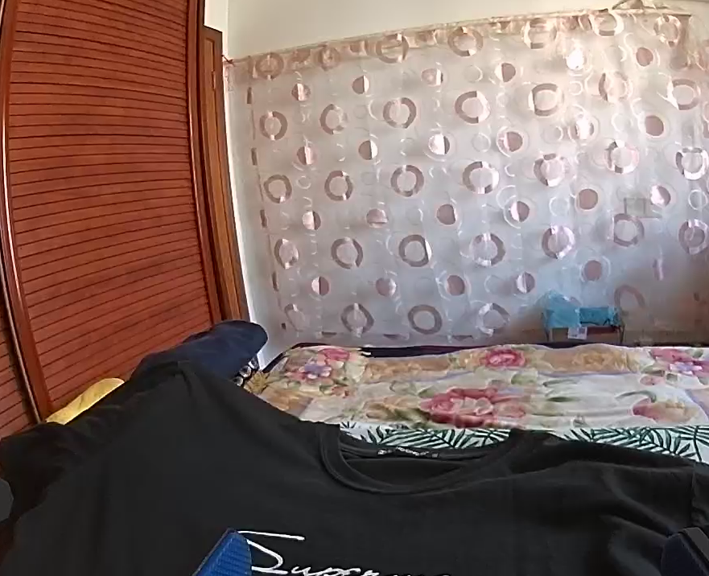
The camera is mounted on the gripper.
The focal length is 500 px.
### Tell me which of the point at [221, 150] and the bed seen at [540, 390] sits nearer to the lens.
the bed seen at [540, 390]

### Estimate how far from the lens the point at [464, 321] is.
2.17 m

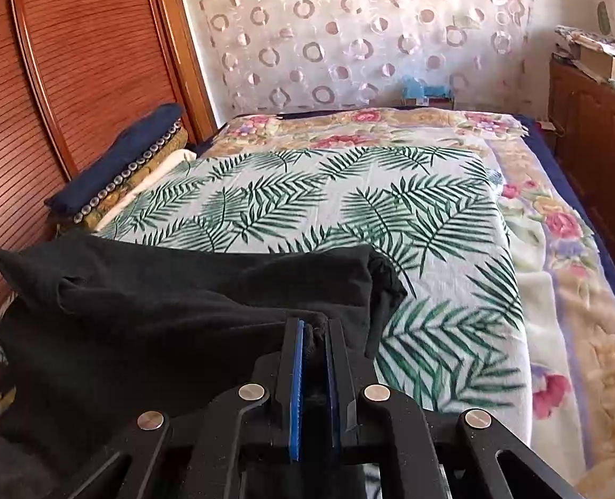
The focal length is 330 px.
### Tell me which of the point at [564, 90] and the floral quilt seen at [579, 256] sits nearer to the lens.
the floral quilt seen at [579, 256]

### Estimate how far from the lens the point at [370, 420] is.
0.07 m

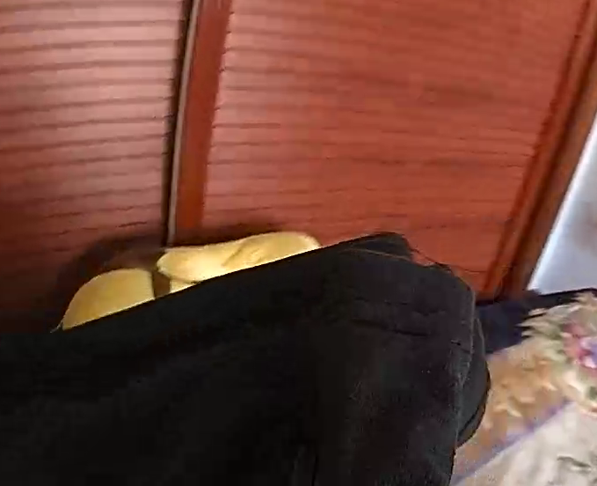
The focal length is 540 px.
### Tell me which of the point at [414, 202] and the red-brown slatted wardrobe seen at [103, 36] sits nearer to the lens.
the red-brown slatted wardrobe seen at [103, 36]

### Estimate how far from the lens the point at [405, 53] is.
0.75 m

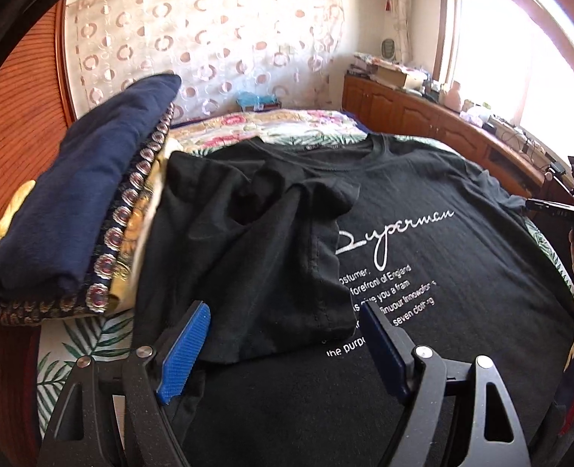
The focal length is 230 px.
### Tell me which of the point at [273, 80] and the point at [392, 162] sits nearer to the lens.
the point at [392, 162]

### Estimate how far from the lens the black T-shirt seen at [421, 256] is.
0.17 m

